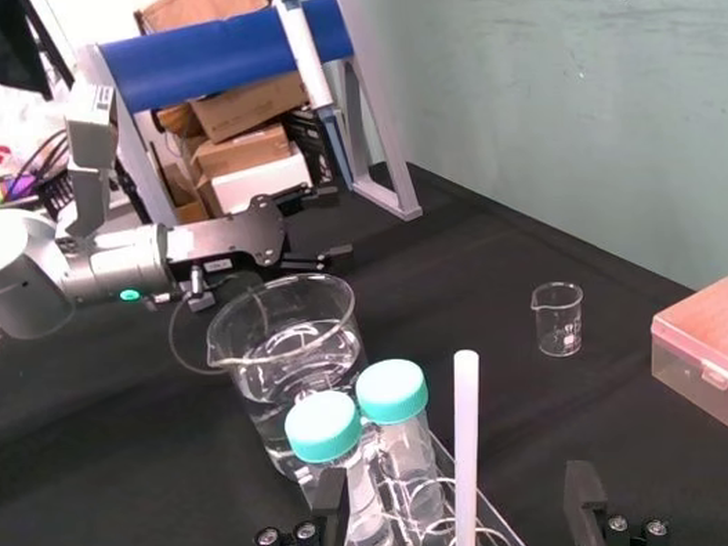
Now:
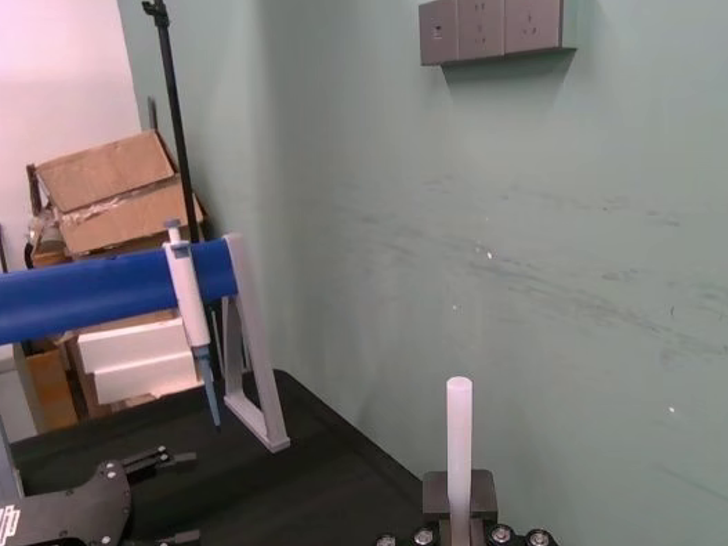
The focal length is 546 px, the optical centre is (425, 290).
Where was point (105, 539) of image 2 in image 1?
[269, 252]
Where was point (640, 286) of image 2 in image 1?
out of view
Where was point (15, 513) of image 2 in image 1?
[189, 234]
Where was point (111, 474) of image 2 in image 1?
[262, 205]
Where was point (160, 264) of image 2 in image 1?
[274, 21]
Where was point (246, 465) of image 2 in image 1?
[383, 232]
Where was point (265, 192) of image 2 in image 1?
[362, 1]
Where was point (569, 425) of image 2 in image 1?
[721, 180]
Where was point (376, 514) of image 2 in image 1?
[517, 258]
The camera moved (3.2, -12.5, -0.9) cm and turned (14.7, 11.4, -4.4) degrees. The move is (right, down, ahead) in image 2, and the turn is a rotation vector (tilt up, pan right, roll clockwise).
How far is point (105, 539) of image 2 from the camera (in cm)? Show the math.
In image 1: (269, 252)
Lens distortion: small
Without the rotation = (269, 252) rotated by (-14.7, -11.4, 4.4) degrees = (137, 379)
Shift in y = 379 − 539 = -160 px
Pixels from centre = 379 − 290 = 89 px
Depth = (focal length × move down − pixels from centre × move ahead) / shift = (546 × (-12.5) − 89 × (-0.9)) / (-160) = (-6825 − (-80.1)) / (-160) = -6744.9 / (-160) = 42.2 cm
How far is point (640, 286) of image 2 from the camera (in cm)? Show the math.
In image 1: out of view, so can't triangulate
Estimated depth ≈ 67.5 cm
